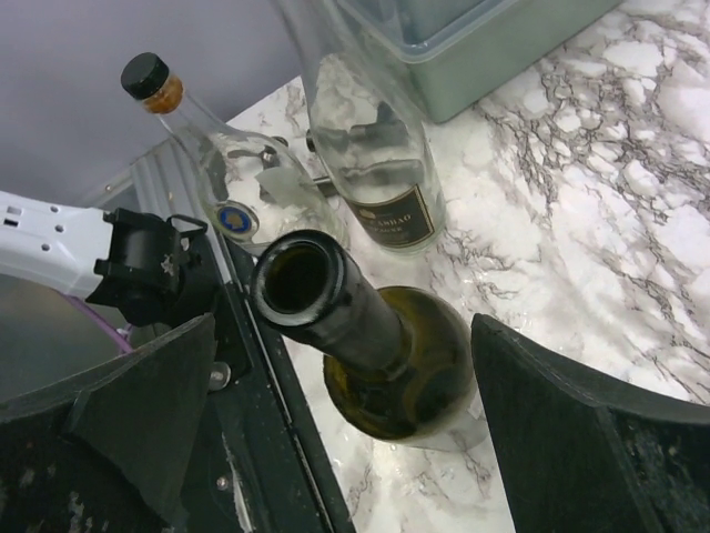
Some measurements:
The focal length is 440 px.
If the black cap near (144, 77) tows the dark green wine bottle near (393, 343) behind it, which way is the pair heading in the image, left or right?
left
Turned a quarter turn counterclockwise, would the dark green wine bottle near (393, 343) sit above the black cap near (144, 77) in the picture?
yes
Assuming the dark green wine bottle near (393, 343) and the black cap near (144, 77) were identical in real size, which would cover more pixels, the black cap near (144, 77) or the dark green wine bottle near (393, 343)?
the dark green wine bottle
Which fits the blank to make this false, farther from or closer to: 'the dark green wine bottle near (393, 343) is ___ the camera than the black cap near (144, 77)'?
farther from
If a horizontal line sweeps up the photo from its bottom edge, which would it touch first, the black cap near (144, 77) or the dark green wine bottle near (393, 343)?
the dark green wine bottle
